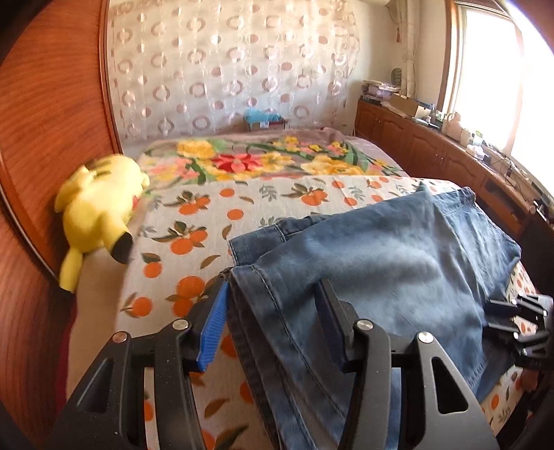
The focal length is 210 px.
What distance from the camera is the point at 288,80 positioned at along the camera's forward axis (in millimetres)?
1490

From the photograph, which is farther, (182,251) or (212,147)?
(212,147)

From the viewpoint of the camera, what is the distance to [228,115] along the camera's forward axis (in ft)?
5.240

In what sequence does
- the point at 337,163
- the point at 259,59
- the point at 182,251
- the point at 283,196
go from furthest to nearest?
the point at 259,59 → the point at 337,163 → the point at 283,196 → the point at 182,251

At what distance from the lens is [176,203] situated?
258mm

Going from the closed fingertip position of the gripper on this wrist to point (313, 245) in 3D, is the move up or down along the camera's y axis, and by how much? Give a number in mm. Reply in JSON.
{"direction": "up", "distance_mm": 27}

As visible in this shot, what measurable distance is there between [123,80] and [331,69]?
1.768 m

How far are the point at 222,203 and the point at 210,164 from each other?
26.27 inches

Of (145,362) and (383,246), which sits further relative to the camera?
(383,246)

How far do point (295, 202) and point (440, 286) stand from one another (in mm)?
192

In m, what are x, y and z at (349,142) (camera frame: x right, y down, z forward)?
(0.493, -0.567, 1.205)

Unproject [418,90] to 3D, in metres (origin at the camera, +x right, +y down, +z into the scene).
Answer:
(1.323, -1.276, 1.260)

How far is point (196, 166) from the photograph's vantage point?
2.658ft

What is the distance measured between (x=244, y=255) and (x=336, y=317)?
0.081m

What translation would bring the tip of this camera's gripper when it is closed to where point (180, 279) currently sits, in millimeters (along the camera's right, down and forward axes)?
(-83, 8, 49)

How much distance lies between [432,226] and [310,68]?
187.6 cm

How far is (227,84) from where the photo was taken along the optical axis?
1409 mm

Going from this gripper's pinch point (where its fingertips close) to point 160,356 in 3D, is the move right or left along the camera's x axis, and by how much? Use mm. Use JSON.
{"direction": "left", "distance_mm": 38}

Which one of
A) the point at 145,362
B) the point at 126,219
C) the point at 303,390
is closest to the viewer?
the point at 145,362

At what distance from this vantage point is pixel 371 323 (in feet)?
0.242

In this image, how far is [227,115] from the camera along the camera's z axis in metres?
1.601

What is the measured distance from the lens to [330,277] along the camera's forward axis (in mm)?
122

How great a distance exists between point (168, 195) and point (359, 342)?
283mm

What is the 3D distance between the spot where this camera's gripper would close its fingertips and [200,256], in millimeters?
98

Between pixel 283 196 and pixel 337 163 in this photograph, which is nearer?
pixel 283 196

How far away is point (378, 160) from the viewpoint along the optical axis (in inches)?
41.77

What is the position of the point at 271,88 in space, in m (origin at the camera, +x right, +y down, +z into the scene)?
(-0.003, -1.224, 1.519)
